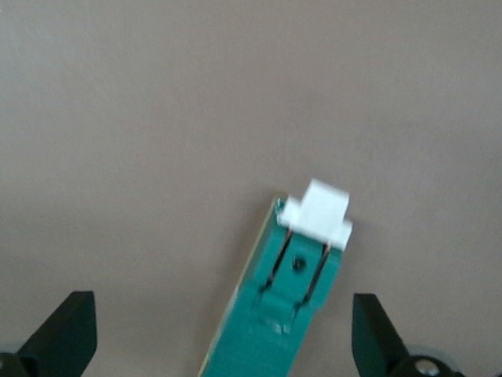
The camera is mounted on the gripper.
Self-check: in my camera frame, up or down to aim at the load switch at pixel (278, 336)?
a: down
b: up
a: down
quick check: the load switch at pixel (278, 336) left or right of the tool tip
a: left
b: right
b: right
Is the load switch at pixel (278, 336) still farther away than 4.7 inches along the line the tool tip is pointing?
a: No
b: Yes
a: No
